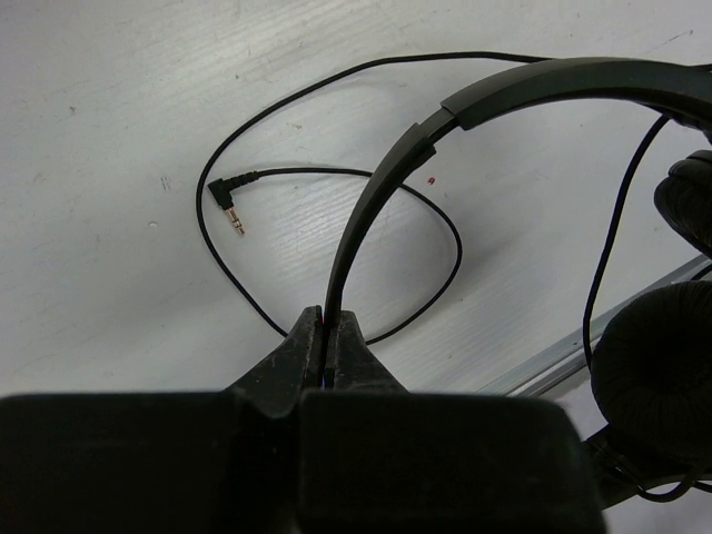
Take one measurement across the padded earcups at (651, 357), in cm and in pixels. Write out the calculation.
Physical size: about 5.6 cm
Opposite edges: (651, 292), (651, 447)
Apparent size = 447 - 292 = 155 px
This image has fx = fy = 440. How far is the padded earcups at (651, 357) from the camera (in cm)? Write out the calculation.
Depth = focal length * physical size / apparent size = 440 * 5.6 / 155 = 15.9 cm
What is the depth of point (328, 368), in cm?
9.4
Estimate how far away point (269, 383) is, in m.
0.09
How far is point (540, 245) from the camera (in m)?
0.27
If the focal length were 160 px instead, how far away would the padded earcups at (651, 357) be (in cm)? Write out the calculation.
Depth = focal length * physical size / apparent size = 160 * 5.6 / 155 = 5.8 cm
